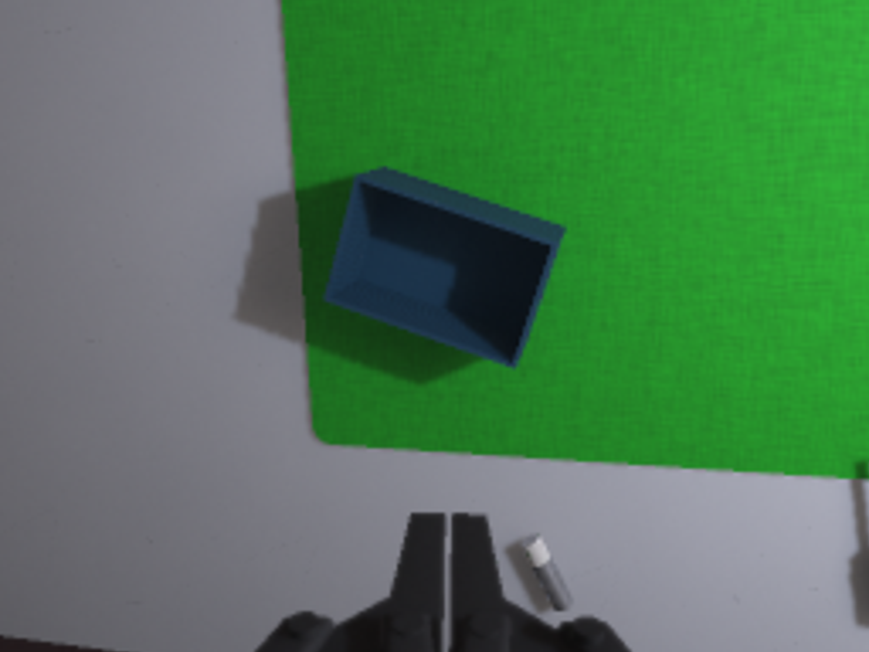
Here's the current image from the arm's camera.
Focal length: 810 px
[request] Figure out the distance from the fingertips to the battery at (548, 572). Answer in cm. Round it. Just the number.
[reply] 39
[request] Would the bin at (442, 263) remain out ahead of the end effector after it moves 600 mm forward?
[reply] no
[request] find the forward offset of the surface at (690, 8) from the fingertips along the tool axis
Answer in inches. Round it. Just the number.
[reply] 13
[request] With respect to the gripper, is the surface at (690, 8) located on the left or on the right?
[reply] right
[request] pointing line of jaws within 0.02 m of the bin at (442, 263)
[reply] no
